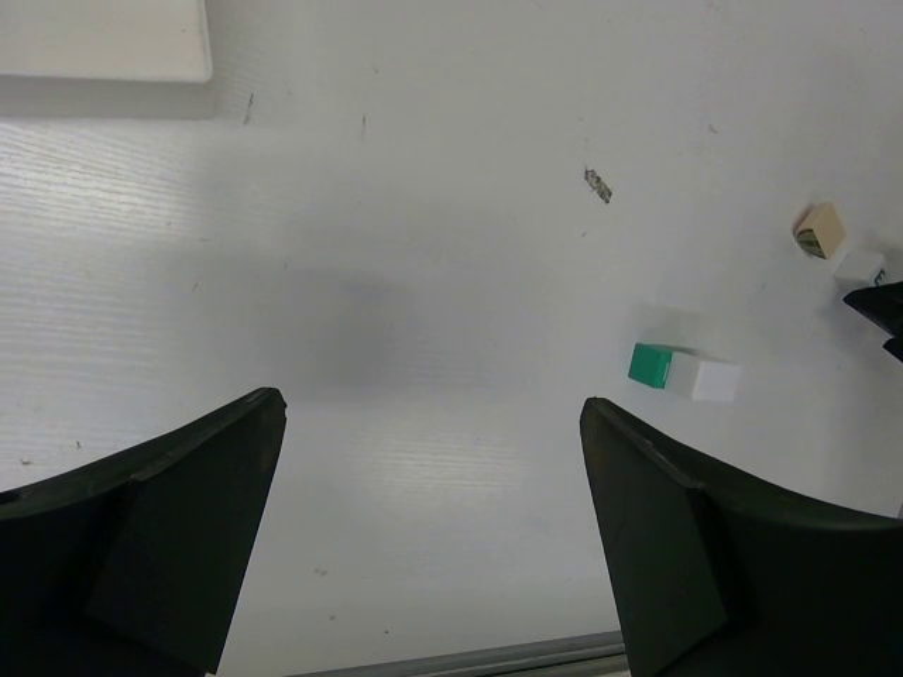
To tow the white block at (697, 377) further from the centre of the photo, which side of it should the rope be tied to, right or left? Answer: right
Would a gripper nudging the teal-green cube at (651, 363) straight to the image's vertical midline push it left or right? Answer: left
